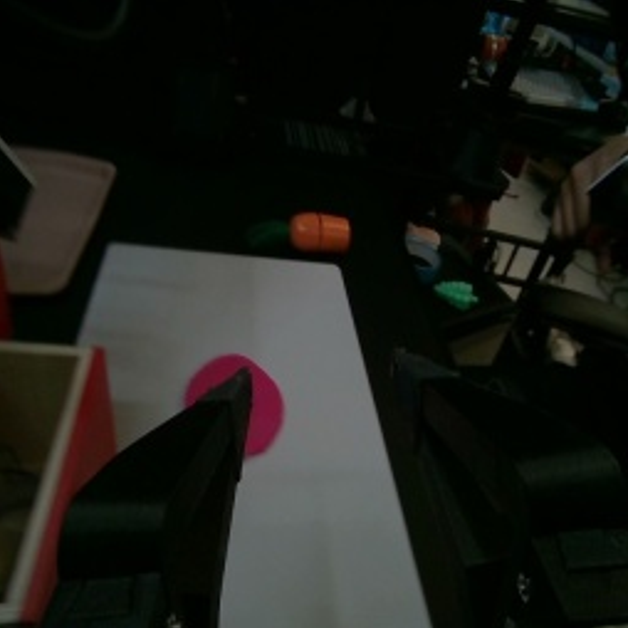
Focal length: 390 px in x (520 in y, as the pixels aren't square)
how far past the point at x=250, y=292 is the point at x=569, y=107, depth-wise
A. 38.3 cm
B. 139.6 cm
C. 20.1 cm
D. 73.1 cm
A
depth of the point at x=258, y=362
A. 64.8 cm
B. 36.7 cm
B
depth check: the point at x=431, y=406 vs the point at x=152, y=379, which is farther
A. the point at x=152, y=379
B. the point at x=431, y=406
A
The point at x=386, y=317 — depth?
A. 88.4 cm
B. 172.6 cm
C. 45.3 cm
C
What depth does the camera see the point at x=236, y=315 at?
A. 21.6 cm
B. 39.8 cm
B
